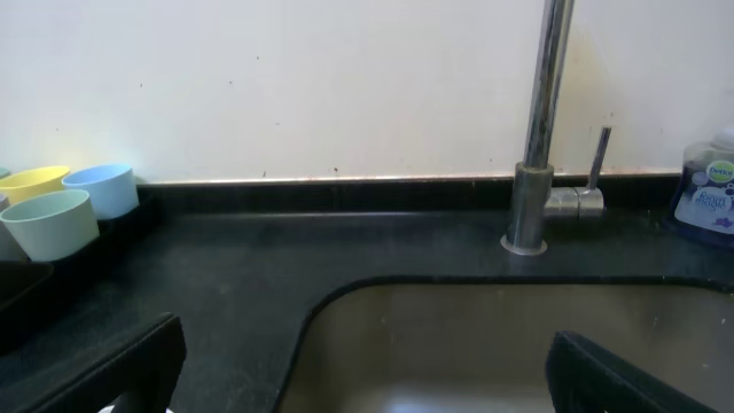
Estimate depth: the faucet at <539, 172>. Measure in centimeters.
About 37.4 cm.

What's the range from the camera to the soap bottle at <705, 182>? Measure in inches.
The depth is 15.8 in.

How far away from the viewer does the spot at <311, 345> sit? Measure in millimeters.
Depth: 315 mm.

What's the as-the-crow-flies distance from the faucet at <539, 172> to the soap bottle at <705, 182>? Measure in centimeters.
That's roughly 19.4 cm.

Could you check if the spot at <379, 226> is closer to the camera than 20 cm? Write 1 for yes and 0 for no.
0

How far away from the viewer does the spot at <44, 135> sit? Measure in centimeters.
51.4 cm, roughly.

